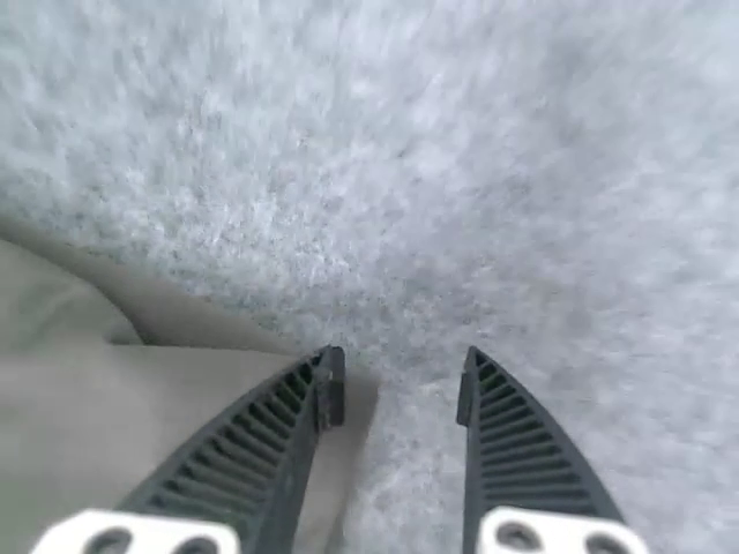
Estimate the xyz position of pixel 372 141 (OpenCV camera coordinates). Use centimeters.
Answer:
(-0.3, -4.6, 17.6)

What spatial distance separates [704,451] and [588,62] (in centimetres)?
15.2

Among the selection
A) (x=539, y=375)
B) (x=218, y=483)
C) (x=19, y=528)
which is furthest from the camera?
(x=539, y=375)

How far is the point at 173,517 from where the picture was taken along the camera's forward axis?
0.247ft

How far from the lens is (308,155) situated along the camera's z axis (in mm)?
173

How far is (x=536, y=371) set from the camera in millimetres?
188

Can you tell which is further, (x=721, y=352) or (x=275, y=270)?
(x=721, y=352)

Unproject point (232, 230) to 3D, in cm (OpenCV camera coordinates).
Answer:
(-4.8, -1.5, 16.9)

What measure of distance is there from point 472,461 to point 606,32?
168 mm

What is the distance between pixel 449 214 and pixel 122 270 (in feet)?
0.354

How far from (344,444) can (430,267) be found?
6.7cm

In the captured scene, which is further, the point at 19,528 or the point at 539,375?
the point at 539,375

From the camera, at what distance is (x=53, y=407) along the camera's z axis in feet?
0.500

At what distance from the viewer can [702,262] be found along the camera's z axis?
0.198 m

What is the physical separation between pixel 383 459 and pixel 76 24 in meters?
0.171

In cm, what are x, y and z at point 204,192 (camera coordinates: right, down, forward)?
(-5.6, -2.8, 16.8)

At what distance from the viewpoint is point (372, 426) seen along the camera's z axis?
0.177 meters

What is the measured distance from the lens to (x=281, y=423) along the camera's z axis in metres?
0.103

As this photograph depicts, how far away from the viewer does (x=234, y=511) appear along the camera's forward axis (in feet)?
0.261

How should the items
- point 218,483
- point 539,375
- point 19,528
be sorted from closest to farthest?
1. point 218,483
2. point 19,528
3. point 539,375

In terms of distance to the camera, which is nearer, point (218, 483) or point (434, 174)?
point (218, 483)

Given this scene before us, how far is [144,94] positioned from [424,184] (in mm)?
94

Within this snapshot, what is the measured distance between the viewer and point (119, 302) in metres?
0.163
